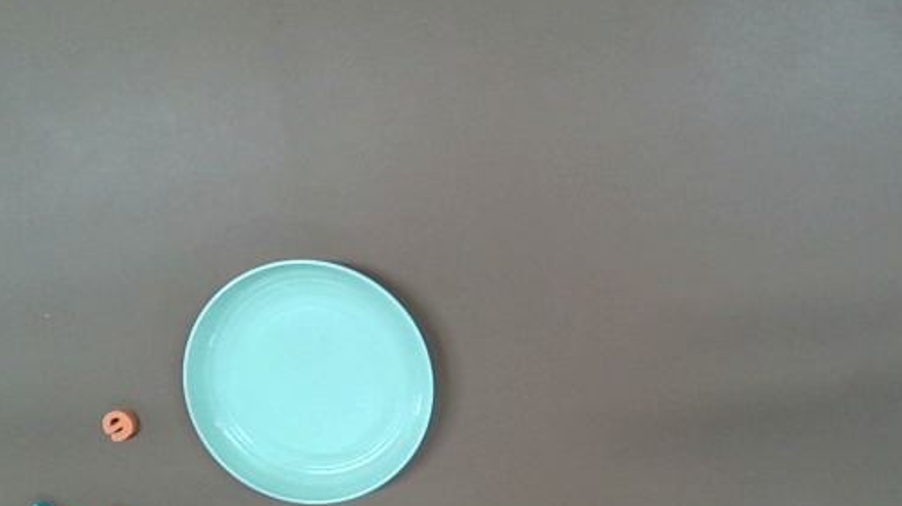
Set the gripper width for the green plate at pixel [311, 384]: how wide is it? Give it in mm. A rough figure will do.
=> Best guess: 199 millimeters.
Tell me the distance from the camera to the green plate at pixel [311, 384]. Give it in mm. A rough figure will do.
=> It's roughly 565 millimeters from the lens.
